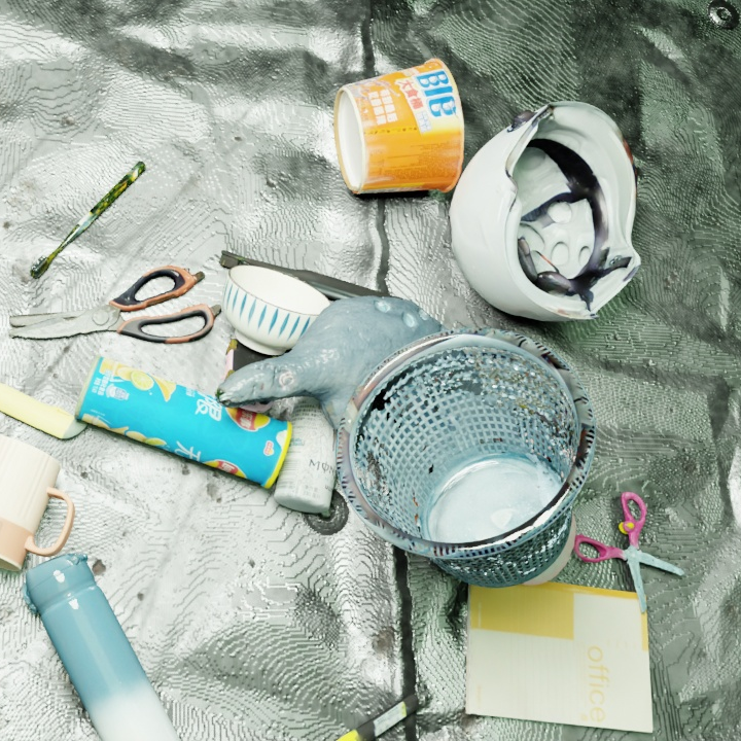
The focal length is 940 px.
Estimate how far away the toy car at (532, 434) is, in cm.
105.2
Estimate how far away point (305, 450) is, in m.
0.955
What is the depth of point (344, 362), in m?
0.914
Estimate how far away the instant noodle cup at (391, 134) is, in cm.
107.4
